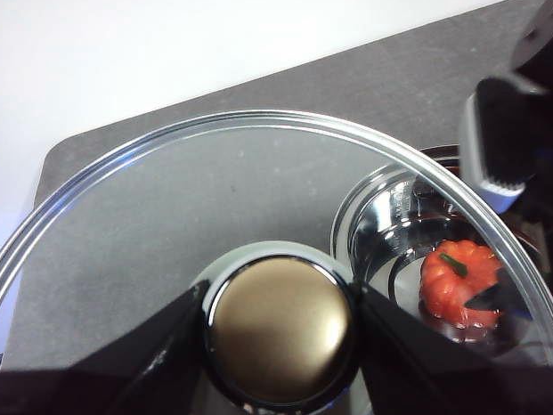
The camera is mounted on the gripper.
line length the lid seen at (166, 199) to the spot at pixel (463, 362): 62cm
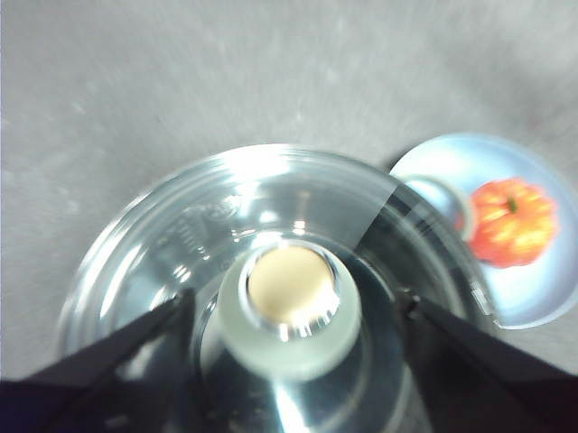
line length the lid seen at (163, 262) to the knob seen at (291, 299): 13cm
